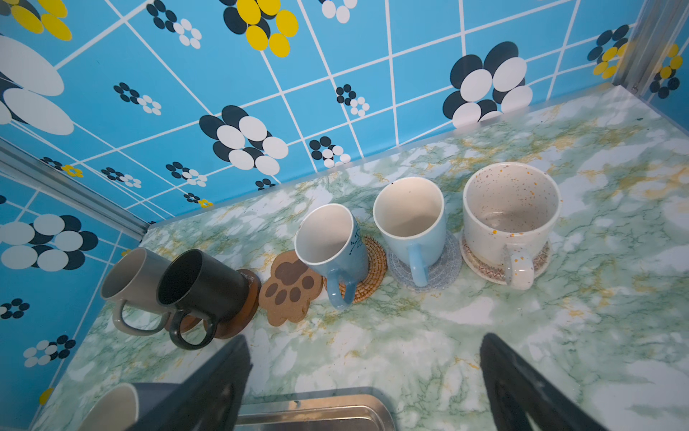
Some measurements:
the point at column 531, row 208 camera range (cm)	29.3
depth at the point at column 365, row 165 (cm)	51.2
the point at column 238, row 359 camera distance (cm)	8.2
the point at column 472, row 251 depth (from camera) (cm)	30.7
